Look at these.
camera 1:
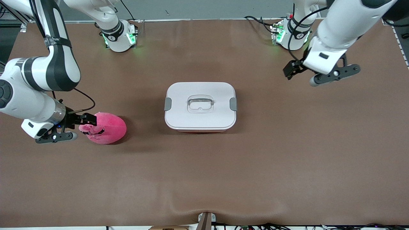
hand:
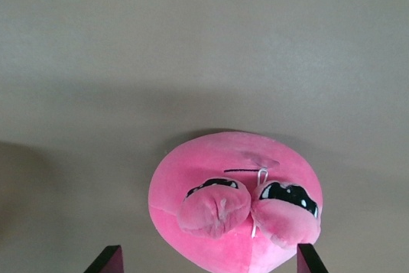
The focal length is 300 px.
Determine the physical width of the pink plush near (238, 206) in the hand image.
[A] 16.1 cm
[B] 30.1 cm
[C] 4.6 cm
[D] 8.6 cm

A

